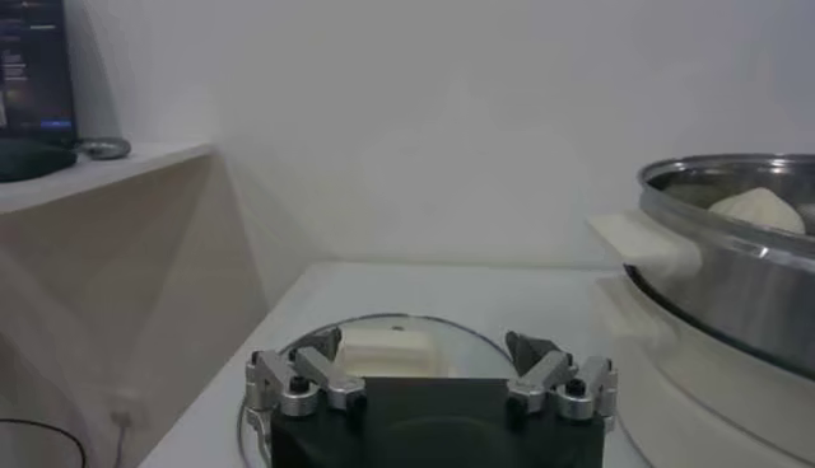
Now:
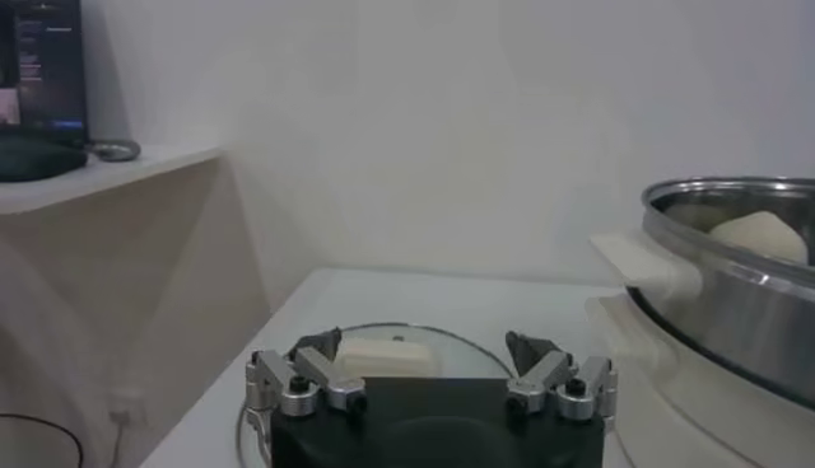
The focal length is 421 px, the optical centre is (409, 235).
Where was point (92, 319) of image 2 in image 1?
[89, 321]
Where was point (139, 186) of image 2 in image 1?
[131, 185]
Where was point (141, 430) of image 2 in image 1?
[144, 431]
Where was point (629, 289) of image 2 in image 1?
[627, 268]
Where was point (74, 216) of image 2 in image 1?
[66, 218]
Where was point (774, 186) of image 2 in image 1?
[771, 162]
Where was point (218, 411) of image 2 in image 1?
[218, 406]
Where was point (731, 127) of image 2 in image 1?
[725, 107]
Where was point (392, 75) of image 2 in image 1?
[384, 64]
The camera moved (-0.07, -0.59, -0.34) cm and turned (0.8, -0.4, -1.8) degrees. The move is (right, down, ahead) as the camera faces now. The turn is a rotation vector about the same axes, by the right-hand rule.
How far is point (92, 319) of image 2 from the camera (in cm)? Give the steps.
In image 1: (89, 321)
Lens distortion: small
Without the rotation = (89, 321) rotated by (-0.8, 0.4, 1.8) degrees = (90, 317)
Disparity in x = 90 − 92 = -2 px, too small to triangulate
Depth by eye ≈ 86.0 cm
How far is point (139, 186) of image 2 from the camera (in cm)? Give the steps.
In image 1: (131, 185)
Lens distortion: small
Without the rotation = (131, 185) rotated by (-0.8, 0.4, 1.8) degrees = (137, 183)
Disparity in y = 183 − 186 = -3 px, too small to triangulate
Depth by eye ≈ 73.1 cm
